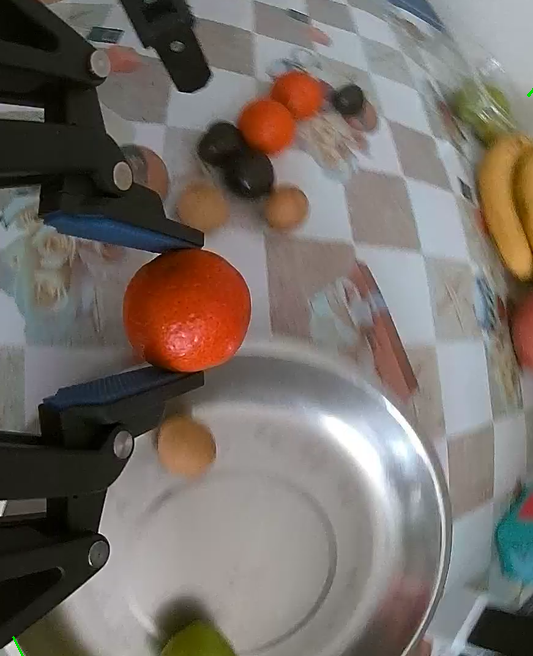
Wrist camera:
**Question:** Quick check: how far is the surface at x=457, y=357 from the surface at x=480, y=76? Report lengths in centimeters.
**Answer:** 44.1

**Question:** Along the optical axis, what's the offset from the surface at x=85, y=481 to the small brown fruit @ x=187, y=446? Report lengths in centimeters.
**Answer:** 8.1

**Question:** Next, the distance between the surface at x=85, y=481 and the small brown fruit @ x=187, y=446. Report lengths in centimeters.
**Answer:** 8.3

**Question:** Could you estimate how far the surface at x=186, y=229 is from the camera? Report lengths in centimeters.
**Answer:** 10.8

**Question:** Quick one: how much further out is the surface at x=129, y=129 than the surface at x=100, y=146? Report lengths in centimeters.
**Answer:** 11.8

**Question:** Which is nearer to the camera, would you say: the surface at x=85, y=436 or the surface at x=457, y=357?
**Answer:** surface at x=85, y=436

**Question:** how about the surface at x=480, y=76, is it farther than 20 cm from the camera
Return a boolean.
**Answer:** True

